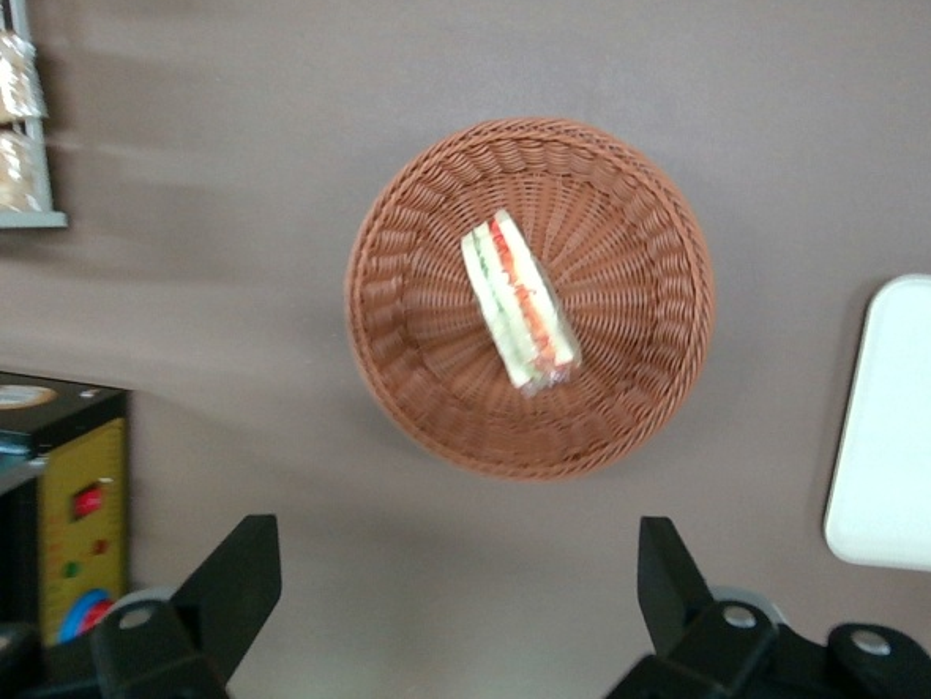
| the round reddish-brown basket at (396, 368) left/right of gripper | left |
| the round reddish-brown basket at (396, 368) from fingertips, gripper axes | left by 82 mm; down by 42 mm; forward by 362 mm |
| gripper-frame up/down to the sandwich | up by 24 mm |
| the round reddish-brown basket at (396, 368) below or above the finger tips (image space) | above |
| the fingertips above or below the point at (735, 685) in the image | above |
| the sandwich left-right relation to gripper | right |
